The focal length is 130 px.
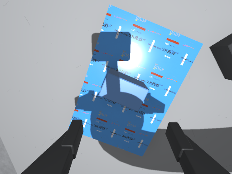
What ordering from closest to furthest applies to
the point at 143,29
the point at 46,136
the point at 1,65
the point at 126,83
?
the point at 126,83 < the point at 143,29 < the point at 1,65 < the point at 46,136

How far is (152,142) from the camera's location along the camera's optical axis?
0.278m

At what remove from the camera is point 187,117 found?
0.854 ft

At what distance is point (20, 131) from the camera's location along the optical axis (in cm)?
28.7

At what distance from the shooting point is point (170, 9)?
0.215 m

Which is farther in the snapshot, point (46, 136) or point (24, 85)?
point (46, 136)

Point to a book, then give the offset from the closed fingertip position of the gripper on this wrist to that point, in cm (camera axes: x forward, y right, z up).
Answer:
[139,61], offset (9.9, 3.1, 8.0)

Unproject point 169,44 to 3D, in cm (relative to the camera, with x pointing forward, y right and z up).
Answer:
(21.0, 8.6, 6.8)

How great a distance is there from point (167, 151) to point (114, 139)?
0.124 meters

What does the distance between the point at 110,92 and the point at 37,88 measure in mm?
171

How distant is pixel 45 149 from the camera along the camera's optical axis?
29.6 cm

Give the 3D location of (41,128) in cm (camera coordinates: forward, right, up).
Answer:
(28.2, -16.1, -9.0)

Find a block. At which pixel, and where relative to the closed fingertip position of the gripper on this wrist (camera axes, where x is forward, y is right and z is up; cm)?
[123,90], offset (5.7, 0.3, 3.3)

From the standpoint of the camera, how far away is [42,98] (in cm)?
26.5

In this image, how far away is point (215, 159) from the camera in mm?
281

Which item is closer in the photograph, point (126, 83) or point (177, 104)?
point (126, 83)

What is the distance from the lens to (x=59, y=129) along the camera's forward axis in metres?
0.281

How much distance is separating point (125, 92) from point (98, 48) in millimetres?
92

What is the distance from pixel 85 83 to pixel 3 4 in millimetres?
197
